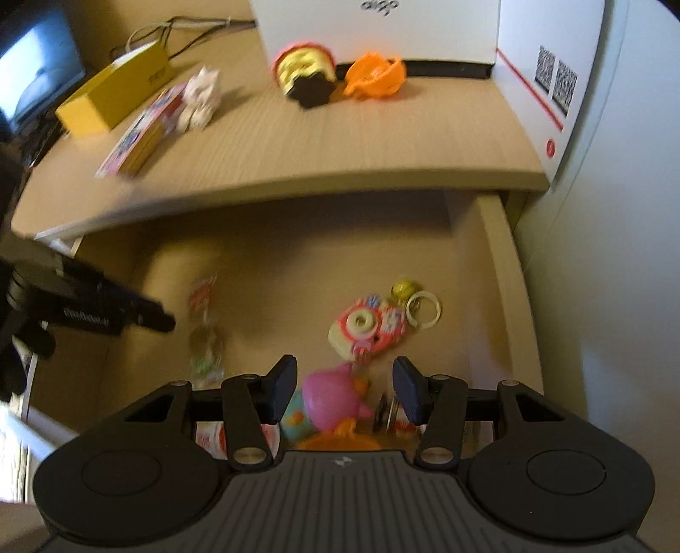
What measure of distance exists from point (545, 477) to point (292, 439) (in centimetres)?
22.5

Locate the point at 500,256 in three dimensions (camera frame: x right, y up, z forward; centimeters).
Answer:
(10.4, 2.2, 19.8)

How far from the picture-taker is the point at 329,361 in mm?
269

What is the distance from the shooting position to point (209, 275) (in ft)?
1.070

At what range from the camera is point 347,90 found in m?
0.245

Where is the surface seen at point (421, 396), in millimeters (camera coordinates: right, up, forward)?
(23, -33, 93)

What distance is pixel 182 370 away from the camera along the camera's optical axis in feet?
0.915

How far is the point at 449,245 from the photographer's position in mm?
306

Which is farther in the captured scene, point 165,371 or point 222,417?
point 165,371

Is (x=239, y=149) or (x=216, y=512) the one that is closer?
(x=216, y=512)

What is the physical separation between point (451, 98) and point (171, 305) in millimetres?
355

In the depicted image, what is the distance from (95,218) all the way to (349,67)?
0.981ft

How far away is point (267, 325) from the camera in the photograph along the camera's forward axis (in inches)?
11.46

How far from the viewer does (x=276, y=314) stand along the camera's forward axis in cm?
29.5

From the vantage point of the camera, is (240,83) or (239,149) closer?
(239,149)

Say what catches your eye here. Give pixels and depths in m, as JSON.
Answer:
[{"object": "pink toy", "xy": [333, 402], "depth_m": 0.234}]

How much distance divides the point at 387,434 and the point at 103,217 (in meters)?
0.334

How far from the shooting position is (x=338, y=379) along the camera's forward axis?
9.67 inches
